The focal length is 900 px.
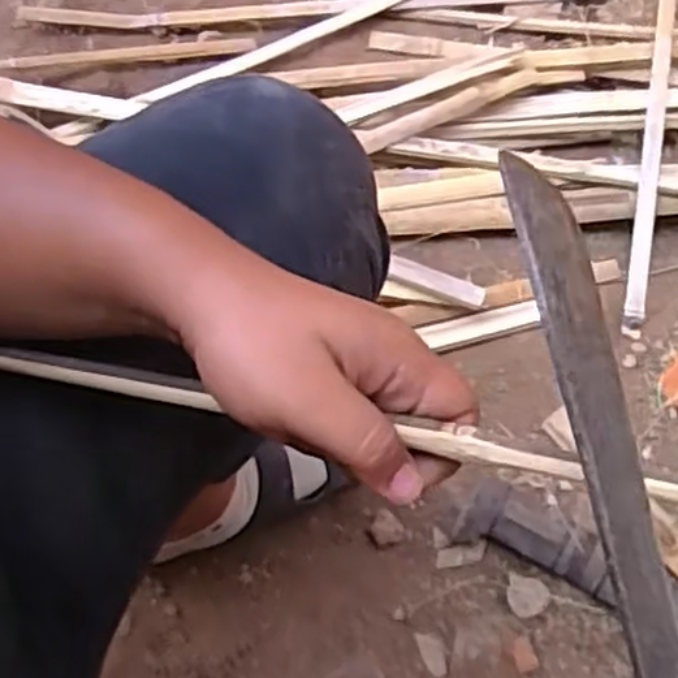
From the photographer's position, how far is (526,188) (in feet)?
1.028

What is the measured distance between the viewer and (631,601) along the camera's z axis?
1.000 feet

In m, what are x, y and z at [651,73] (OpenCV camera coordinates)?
(0.338, -0.288, 0.946)

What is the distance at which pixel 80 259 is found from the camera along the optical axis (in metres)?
0.372

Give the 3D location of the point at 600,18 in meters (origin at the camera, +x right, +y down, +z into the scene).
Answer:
(0.302, -0.370, 1.006)

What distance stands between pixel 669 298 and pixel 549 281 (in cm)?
64.2

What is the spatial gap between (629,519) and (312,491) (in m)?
0.481

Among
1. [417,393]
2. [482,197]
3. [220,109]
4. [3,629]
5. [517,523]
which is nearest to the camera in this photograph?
[417,393]

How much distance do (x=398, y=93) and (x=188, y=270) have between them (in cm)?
62.7

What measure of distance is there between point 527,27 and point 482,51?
0.278 ft

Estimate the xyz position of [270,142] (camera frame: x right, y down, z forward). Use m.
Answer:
(-0.034, -0.099, 0.445)

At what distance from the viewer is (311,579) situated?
80.1 centimetres

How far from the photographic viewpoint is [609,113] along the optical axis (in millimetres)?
935

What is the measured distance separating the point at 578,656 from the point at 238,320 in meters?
0.575

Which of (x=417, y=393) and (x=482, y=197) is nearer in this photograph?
(x=417, y=393)

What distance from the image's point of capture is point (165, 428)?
1.494 feet

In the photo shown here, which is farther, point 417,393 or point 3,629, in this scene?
point 3,629

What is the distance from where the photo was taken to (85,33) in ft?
3.313

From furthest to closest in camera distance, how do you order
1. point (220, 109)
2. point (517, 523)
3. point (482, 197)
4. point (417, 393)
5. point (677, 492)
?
point (482, 197), point (517, 523), point (220, 109), point (417, 393), point (677, 492)

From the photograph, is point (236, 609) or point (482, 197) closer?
point (236, 609)

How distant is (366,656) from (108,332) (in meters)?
0.480

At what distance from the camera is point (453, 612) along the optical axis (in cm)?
79.9

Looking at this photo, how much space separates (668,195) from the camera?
89.1cm
